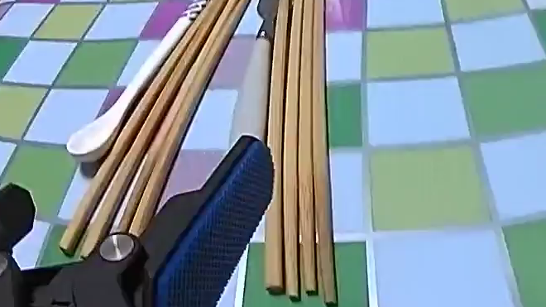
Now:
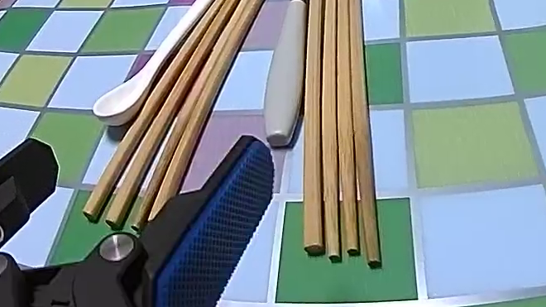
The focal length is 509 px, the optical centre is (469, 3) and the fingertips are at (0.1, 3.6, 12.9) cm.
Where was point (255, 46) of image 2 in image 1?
[221, 85]
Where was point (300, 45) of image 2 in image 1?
[264, 85]
